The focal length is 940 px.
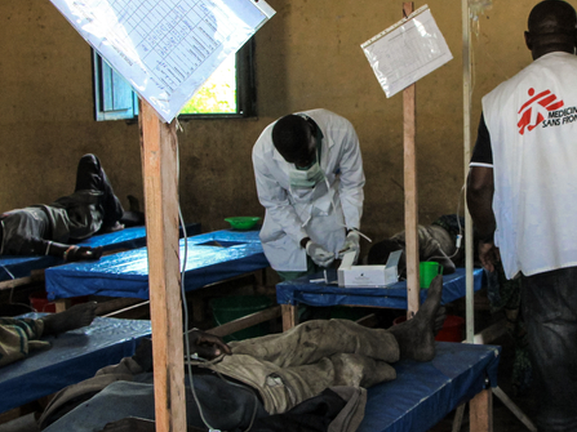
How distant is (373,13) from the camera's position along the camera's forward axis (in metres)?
5.50

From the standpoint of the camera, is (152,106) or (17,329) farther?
(17,329)

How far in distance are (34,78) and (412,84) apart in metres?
4.30

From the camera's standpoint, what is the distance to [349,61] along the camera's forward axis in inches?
221

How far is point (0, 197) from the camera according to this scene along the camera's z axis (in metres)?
6.95

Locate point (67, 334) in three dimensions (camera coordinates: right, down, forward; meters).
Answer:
(-0.80, 0.43, 3.58)

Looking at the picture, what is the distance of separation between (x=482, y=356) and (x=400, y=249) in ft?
3.43

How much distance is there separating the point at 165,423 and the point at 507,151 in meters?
1.58

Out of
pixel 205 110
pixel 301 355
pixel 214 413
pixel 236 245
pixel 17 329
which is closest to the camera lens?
pixel 214 413

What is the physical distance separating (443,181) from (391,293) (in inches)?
79.7

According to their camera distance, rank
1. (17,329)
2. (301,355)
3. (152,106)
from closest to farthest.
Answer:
(152,106), (301,355), (17,329)

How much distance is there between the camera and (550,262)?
8.92 feet

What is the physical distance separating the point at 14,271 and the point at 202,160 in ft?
5.85

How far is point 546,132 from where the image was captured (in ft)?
8.76

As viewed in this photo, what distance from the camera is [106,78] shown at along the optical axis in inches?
258

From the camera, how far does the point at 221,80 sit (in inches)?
258

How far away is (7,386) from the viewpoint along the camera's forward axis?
2.98 m

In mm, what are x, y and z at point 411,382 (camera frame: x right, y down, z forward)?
(354, 479, 2706)

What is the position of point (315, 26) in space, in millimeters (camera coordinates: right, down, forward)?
(166, -1148, 5688)

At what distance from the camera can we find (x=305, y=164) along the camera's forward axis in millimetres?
3958

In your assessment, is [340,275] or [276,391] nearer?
[276,391]

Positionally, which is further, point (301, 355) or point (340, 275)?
point (340, 275)

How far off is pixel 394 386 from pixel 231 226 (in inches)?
129
